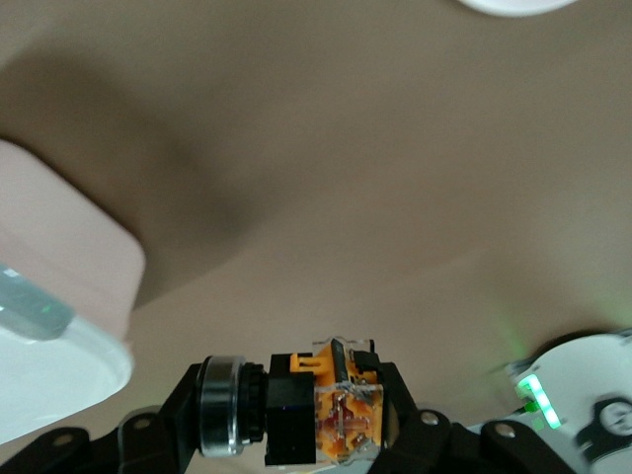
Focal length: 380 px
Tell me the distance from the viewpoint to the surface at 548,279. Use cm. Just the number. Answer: 47.4
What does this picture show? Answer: It shows black gripper fingers at the bottom with a part that has a metal ring and an orange section between them, above a plain beige surface.
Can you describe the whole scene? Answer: A plain beige surface fills most of the view, with a pale, rounded-corner object on the left and part of a white object at the top. Black gripper fingers are at the bottom, with a black, orange and clear part between them. At the lower right is a white object with a glowing green strip.
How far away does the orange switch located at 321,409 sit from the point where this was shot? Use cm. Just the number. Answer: 13.0
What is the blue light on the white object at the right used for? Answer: The light on the white object at the right is green, not blue, and the photo doesn't show what it is for.
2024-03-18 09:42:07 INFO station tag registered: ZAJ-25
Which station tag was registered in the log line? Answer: The registered station tag was ZAJ-25.
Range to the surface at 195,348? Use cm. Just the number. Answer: 54.4
